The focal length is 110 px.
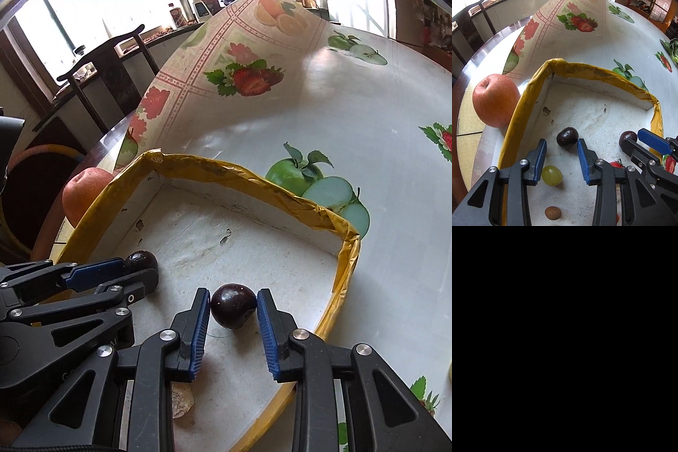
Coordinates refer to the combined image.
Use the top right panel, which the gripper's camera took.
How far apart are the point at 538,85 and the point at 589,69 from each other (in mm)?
68

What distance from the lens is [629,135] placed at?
121 mm

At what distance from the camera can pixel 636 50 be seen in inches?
6.73

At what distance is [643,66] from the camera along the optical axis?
16.7cm

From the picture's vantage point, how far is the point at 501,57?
242 mm

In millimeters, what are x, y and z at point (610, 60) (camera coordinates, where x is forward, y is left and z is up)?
(169, -86, 98)

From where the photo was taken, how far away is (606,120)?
0.486 feet

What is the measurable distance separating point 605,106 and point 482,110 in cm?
16.6

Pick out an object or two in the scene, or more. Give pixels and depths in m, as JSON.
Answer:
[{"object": "large red apple", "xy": [494, 100], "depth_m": 0.100}, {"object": "green grape", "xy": [552, 175], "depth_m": 0.105}, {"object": "dark round plum", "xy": [567, 136], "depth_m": 0.120}]

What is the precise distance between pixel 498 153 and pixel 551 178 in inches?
3.68

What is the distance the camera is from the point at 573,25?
0.568 ft

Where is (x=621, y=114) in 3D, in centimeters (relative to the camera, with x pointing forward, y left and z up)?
(15.2, -8.8, -0.2)

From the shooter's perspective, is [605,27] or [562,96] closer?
[562,96]

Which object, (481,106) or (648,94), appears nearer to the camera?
(481,106)

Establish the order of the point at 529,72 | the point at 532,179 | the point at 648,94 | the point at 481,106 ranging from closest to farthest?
1. the point at 532,179
2. the point at 481,106
3. the point at 648,94
4. the point at 529,72

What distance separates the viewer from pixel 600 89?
0.15m

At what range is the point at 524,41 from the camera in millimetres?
146

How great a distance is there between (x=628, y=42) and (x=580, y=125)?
0.720 feet
